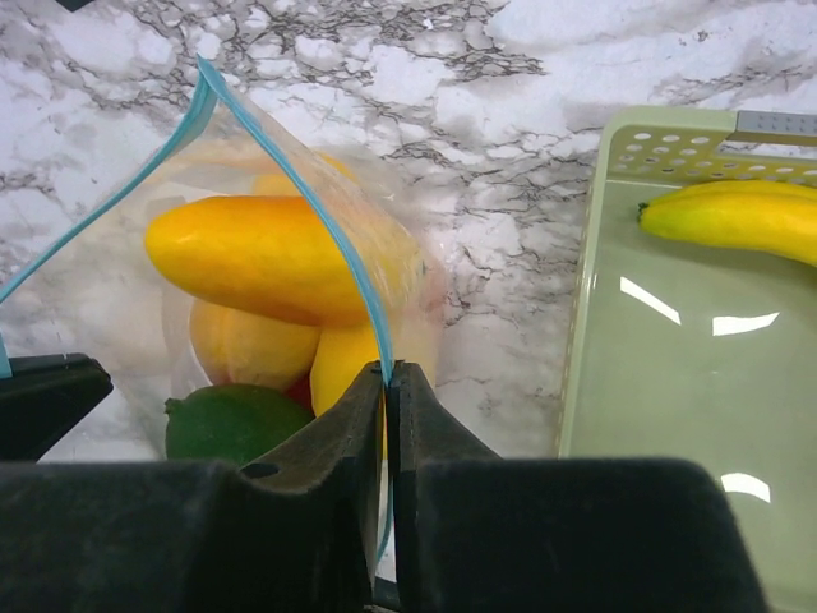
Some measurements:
> If the banana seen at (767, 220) were mistakenly moved to exactly where the green lime is, would it shift to the left or right?
left
> From the camera's viewpoint, on which side of the green lime is the banana located: right or left?
right
